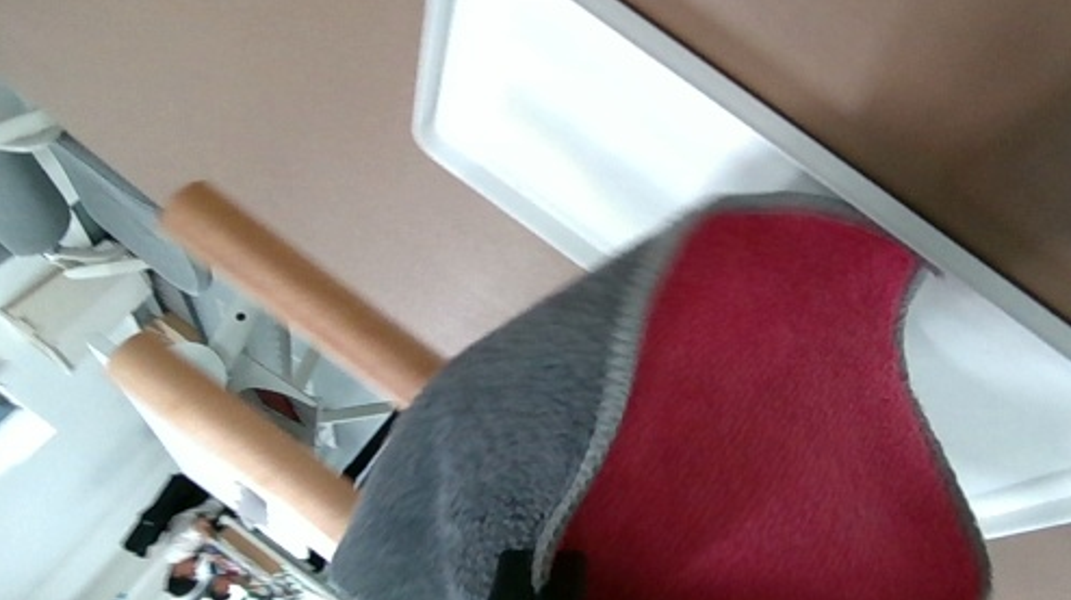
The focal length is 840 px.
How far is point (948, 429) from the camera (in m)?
0.253
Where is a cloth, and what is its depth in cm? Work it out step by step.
Pixel: (697, 419)
Endpoints: (434, 379), (966, 505)
Apparent span = √((966 − 434)² + (505 − 379)²) = 547 px
Physical span ≈ 10.5 cm
Depth = focal length × physical span / apparent span = 840 × 10.5 / 547 = 16.1 cm
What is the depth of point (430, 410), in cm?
16.3
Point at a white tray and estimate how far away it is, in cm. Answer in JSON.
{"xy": [560, 105], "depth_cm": 25.0}
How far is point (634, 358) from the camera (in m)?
0.160
